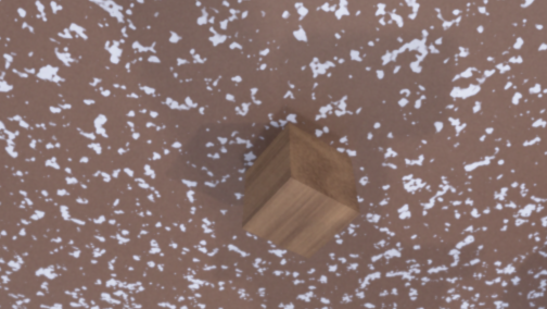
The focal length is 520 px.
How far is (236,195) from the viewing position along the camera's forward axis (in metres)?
0.251

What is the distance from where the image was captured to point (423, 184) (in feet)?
0.807

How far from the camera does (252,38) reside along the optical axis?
0.198 meters

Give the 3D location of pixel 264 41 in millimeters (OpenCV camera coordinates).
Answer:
(-3, -43, 198)

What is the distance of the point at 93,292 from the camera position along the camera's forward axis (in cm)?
30.1

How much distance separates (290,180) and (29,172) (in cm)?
12.6

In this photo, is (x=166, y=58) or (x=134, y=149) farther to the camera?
(x=134, y=149)

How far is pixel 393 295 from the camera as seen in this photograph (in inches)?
11.93

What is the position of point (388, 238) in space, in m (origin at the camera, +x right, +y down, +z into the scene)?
(0.060, 0.044, 0.271)

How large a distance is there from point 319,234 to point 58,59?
0.411ft

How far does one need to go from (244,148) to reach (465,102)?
0.097m

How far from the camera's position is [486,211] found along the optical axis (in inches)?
10.15

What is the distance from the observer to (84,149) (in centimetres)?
23.3

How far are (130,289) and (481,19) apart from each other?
9.07 inches

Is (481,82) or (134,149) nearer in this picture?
(481,82)

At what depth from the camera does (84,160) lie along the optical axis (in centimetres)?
23.7

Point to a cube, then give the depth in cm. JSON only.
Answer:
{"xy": [300, 193], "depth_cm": 20.2}

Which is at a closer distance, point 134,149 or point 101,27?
point 101,27
